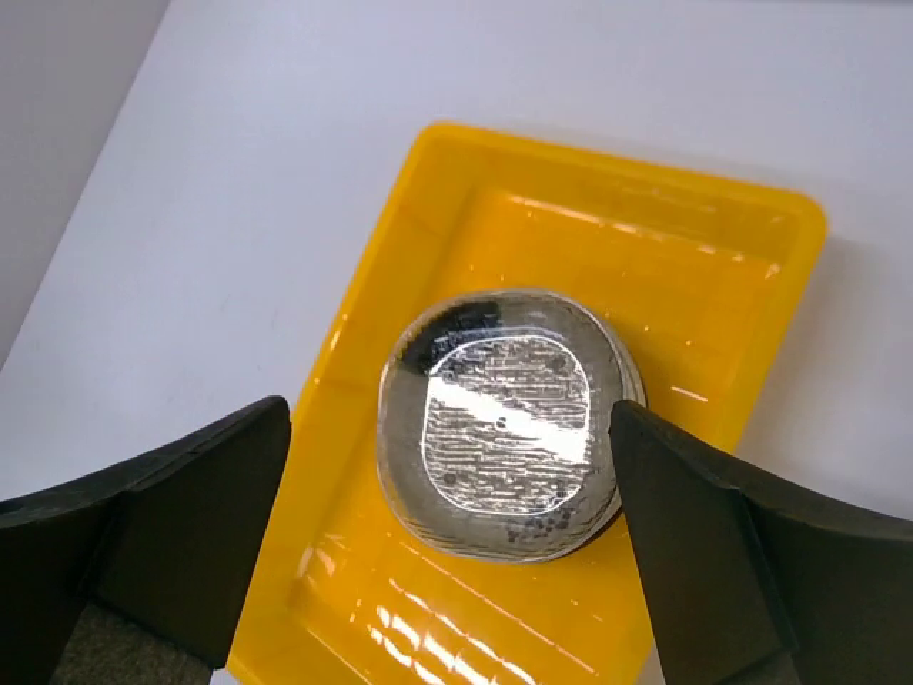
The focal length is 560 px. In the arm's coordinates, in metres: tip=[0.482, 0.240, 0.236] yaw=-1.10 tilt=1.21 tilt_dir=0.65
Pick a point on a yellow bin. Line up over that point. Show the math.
Yellow bin: pixel (695, 263)
Where the gripper would land: (596, 459)
Gap right in the picture ≈ 0.059 m
Gap up in the picture ≈ 0.117 m
Picture right, in the arm's axes = (cos(yaw), sin(yaw)) = (cos(-1.10), sin(-1.10)) = (0.454, -0.891)
Picture up, in the arm's axes = (-sin(yaw), cos(yaw)) = (0.891, 0.454)
Move = gap right × picture right + gap up × picture up = 0.059 × (0.454, -0.891) + 0.117 × (0.891, 0.454) = (0.131, 0.001) m
Goal = tip + move = (0.482, 0.240) + (0.131, 0.001) = (0.613, 0.241) m
Length of the move = √(0.131² + 0.001²) = 0.131 m
Already lined up (within 0.02 m)? 0.131 ≥ 0.02, so no
